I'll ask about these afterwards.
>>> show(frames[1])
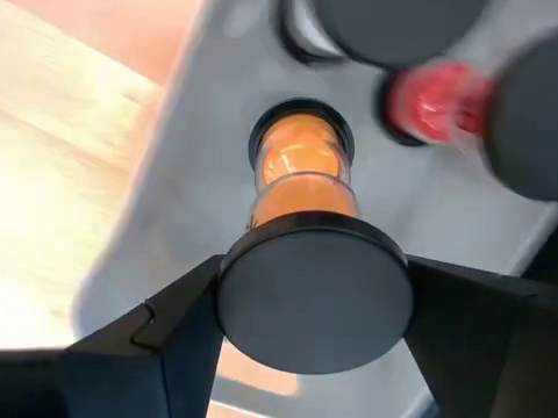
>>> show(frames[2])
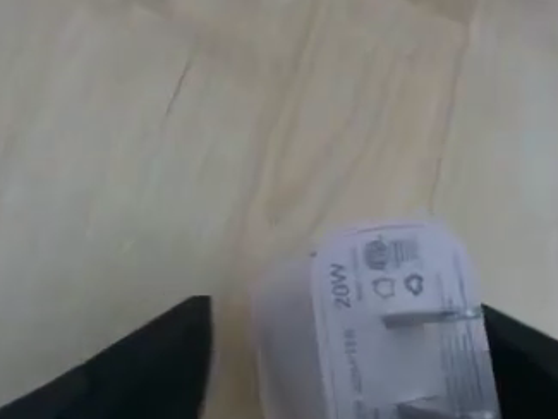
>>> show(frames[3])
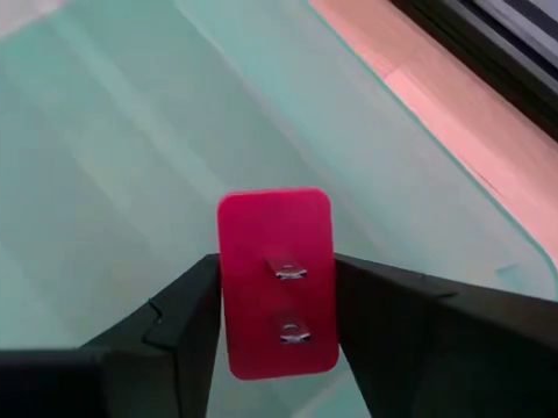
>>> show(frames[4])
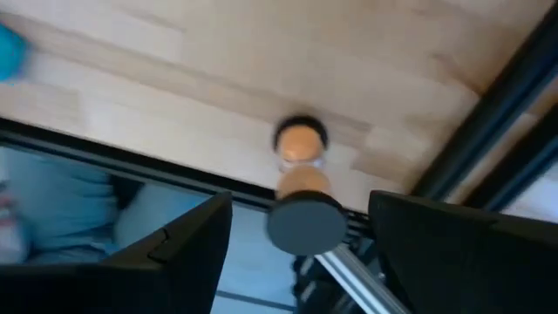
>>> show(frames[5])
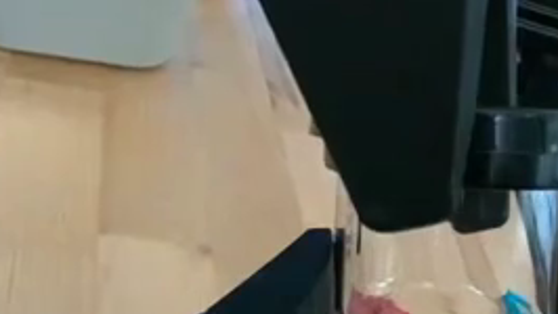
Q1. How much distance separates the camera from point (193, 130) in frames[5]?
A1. ~368 mm.

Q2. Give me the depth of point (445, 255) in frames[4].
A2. ~66 mm.

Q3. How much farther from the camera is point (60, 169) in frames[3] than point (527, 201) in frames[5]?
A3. 86 mm.

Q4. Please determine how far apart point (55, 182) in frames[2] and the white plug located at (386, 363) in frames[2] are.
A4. ~76 mm.

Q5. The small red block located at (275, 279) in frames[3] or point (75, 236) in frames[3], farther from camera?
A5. Point (75, 236) in frames[3].

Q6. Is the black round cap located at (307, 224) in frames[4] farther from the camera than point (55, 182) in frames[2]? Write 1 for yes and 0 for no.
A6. 1

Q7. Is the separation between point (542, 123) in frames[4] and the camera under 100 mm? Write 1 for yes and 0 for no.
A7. 0

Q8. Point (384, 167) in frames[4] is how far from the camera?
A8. ~254 mm.

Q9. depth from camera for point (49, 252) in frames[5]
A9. ~278 mm.

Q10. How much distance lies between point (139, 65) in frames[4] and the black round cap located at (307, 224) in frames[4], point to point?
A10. ~169 mm.

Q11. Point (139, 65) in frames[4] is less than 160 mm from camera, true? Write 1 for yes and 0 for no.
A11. 0

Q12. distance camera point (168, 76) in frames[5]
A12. ~399 mm.

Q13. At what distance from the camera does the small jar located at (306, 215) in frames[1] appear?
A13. ~82 mm.

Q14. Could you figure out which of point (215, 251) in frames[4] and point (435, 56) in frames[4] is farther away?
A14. Point (435, 56) in frames[4].

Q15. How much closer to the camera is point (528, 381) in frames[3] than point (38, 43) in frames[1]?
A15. 127 mm.

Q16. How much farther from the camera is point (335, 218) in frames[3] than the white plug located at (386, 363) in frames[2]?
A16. 107 mm.

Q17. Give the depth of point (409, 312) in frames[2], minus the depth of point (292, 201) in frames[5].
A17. -267 mm.

